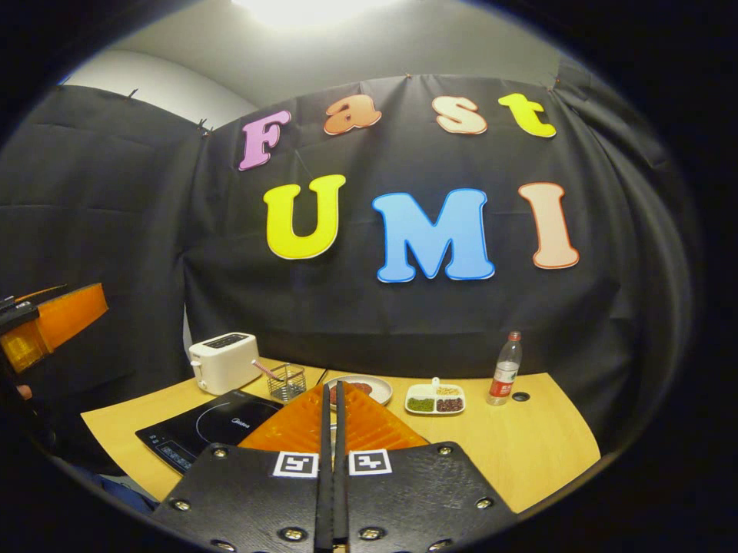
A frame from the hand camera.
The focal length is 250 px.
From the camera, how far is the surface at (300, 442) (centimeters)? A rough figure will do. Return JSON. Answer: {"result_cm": 7}
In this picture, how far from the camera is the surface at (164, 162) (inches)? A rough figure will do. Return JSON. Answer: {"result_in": 33}
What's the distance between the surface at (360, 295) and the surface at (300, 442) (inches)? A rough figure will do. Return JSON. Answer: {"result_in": 28}
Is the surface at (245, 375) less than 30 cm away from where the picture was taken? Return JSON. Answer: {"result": false}
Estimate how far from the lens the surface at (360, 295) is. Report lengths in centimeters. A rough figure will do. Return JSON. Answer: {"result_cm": 77}
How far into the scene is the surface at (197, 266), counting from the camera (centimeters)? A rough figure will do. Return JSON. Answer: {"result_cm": 86}
